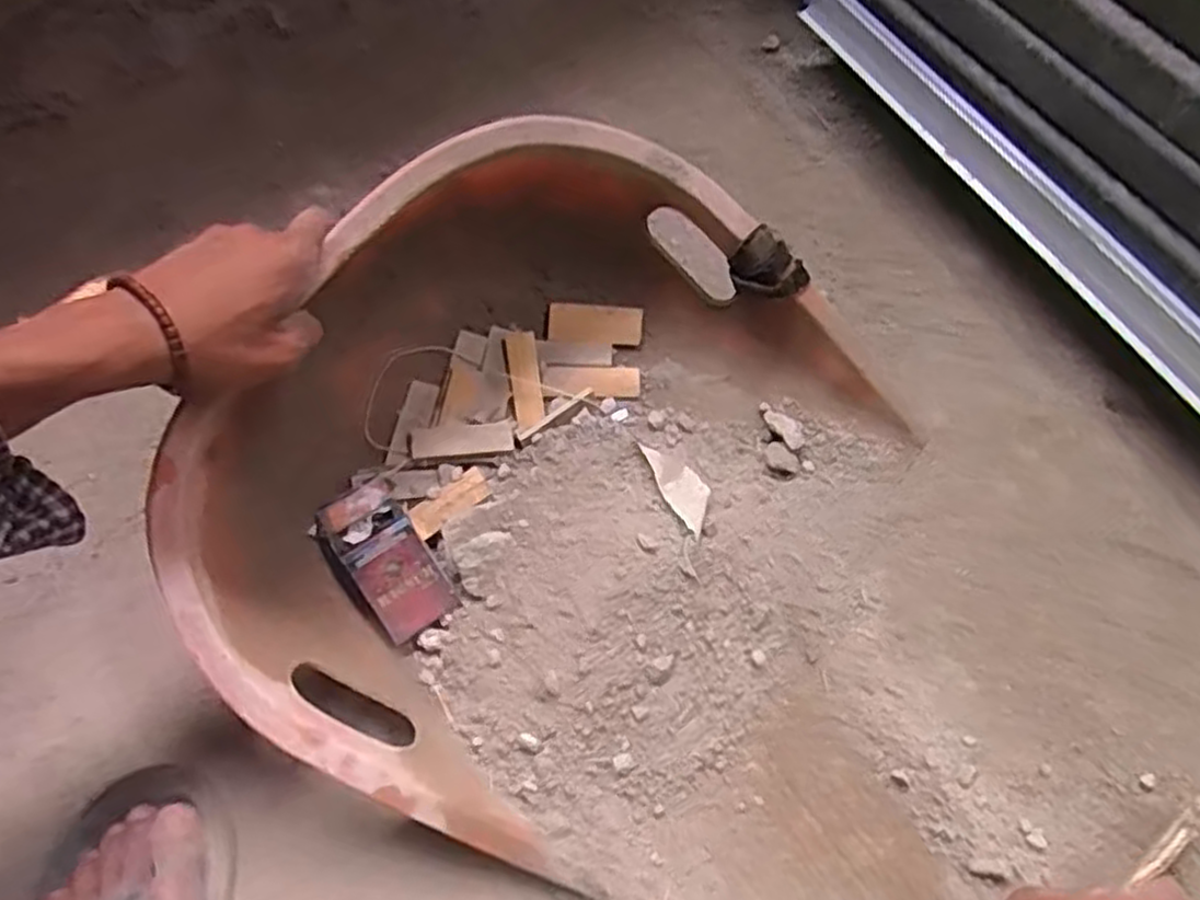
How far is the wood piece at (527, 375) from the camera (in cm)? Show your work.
Endpoints: (517, 330), (531, 428)
Physical size ≈ 7.2 cm
Size in the image = √((531 − 517)² + (428 − 330)²) = 99 px
Focal length ≈ 810 px
Distance = focal length × physical size ÷ size in the image = 810 × 7.2 ÷ 99 = 58.9 cm
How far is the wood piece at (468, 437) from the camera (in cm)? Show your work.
Endpoints: (410, 443), (514, 437)
Physical size ≈ 7.4 cm
Size in the image = √((514 − 410)² + (443 − 437)²) = 104 px
Distance = focal length × physical size ÷ size in the image = 810 × 7.4 ÷ 104 = 57.6 cm
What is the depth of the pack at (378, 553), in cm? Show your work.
Endpoints: (339, 497), (426, 629)
Physical size ≈ 10.7 cm
Size in the image = √((426 − 339)² + (629 − 497)²) = 158 px
Distance = focal length × physical size ÷ size in the image = 810 × 10.7 ÷ 158 = 54.9 cm
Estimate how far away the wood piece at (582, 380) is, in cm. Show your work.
Endpoints: (541, 382), (640, 382)
Physical size ≈ 7.3 cm
Size in the image = 640 − 541 = 99 px
Distance = focal length × physical size ÷ size in the image = 810 × 7.3 ÷ 99 = 59.7 cm
